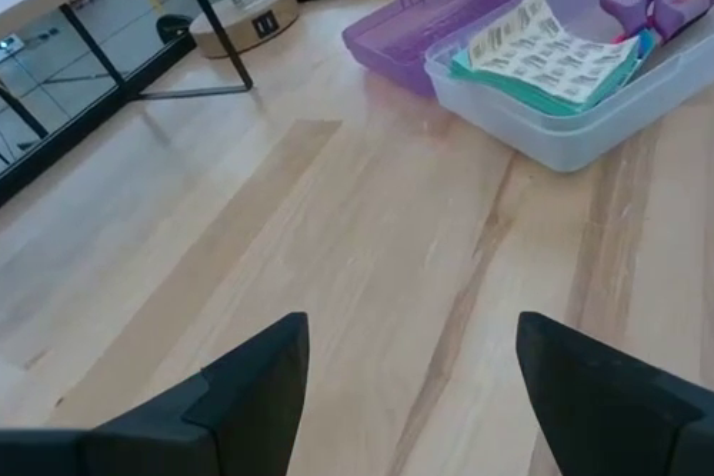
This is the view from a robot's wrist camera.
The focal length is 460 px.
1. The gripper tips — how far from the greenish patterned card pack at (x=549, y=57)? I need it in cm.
About 21.3cm from the greenish patterned card pack at (x=549, y=57).
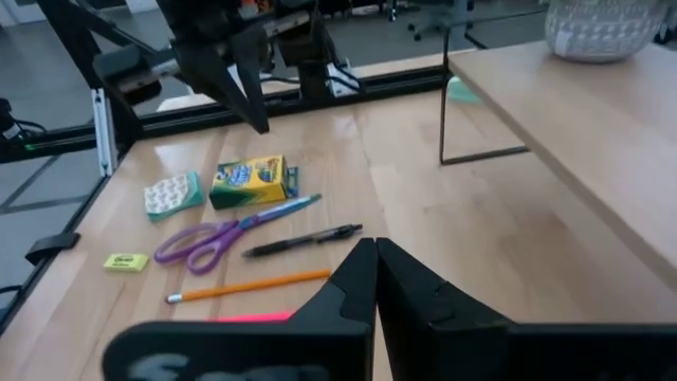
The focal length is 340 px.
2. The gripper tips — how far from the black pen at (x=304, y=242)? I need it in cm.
About 29.1cm from the black pen at (x=304, y=242).
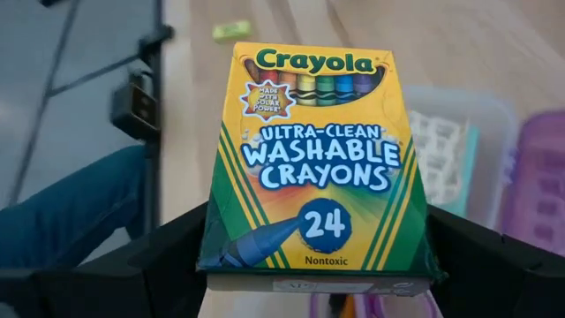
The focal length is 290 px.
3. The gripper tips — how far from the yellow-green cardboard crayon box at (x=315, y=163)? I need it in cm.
About 2.7cm from the yellow-green cardboard crayon box at (x=315, y=163).
